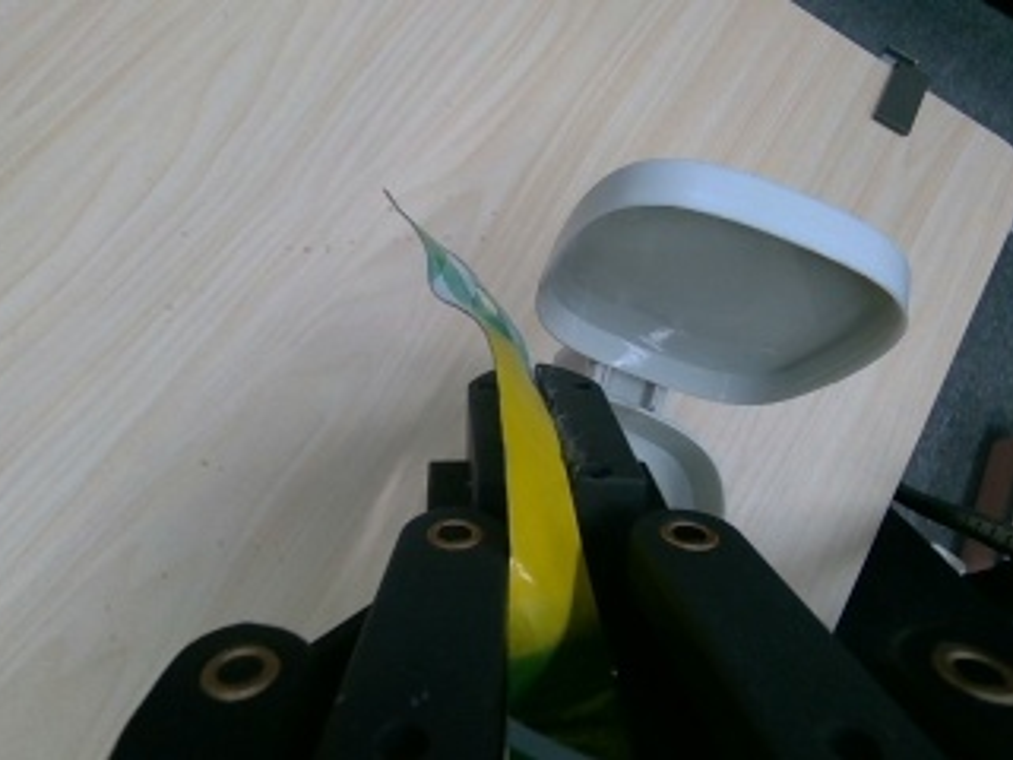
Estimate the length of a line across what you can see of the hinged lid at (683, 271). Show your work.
True size ~ 7.3 cm
Endpoints: (565, 227), (885, 347)
Apparent size = sqrt((885 - 565)**2 + (347 - 227)**2) = 342 px
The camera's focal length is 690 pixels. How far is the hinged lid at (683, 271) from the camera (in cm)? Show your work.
Distance = focal length * true size / apparent size = 690 * 7.3 / 342 = 14.7 cm
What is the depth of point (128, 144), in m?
0.305
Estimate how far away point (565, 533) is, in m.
0.079
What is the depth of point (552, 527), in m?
0.079
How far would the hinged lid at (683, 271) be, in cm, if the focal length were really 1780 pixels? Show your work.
Distance = focal length * true size / apparent size = 1780 * 7.3 / 342 = 38.0 cm
